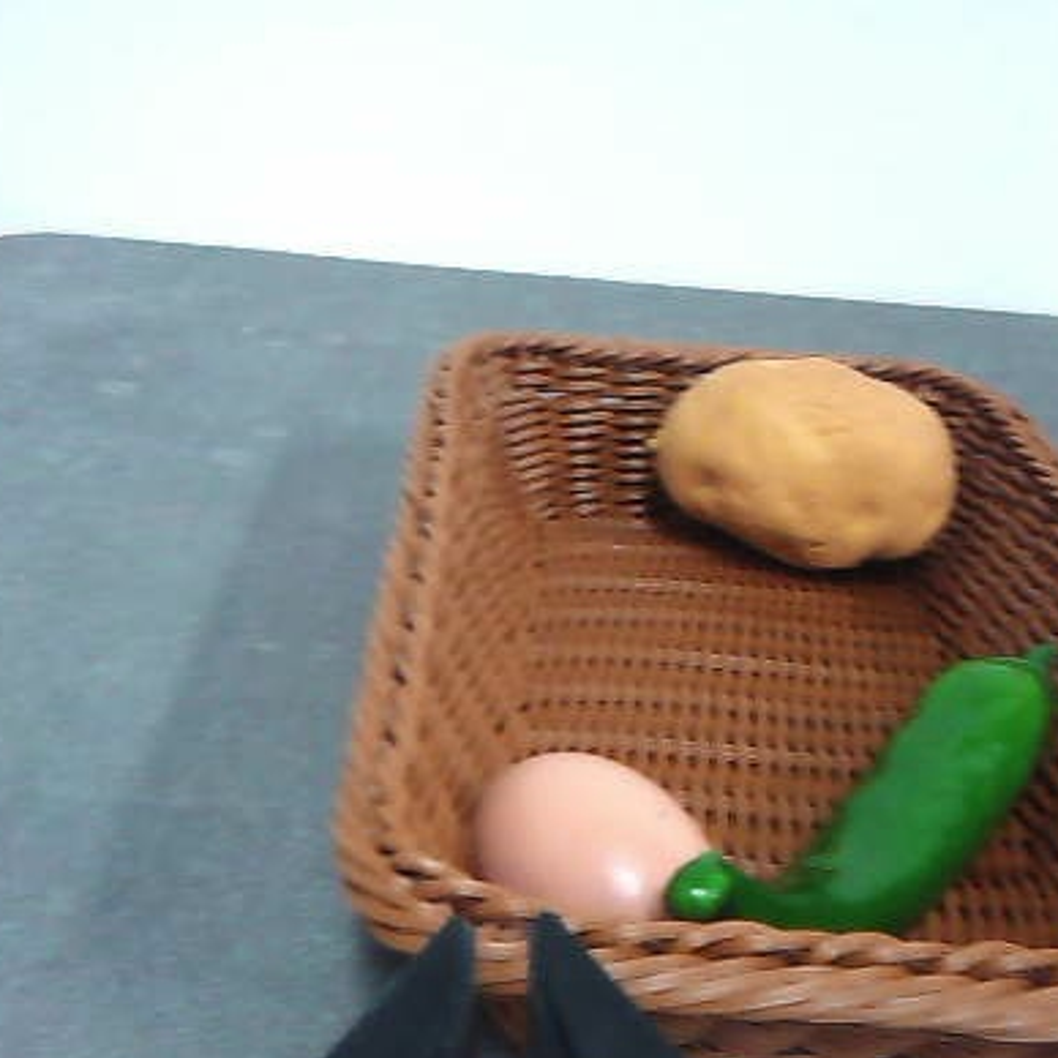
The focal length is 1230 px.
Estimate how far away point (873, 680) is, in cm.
36.3
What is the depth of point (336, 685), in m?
0.36
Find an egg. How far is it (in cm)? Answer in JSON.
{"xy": [584, 833], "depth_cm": 24.5}
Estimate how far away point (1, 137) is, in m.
0.67
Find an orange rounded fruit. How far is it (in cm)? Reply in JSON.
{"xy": [808, 459], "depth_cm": 37.4}
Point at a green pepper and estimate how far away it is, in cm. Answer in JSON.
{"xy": [920, 797], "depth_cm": 27.6}
